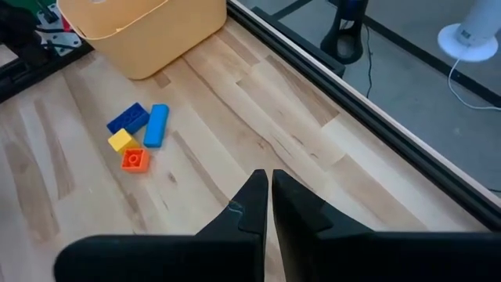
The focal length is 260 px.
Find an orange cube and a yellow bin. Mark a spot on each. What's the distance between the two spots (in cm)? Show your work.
Orange cube: pixel (135, 160), depth ~ 39.1 cm
Yellow bin: pixel (142, 31), depth ~ 39.7 cm
Offset in the image plane ~ 20.2 cm
Depth offset = 39.7 - 39.1 = 0.6 cm
Distance = sqrt(offset in the image plane**2 + depth offset**2) = sqrt(20.2**2 + 0.6**2) = 20.2 cm
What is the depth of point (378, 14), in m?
1.66
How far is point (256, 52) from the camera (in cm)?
48.2
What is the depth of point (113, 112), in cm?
45.8
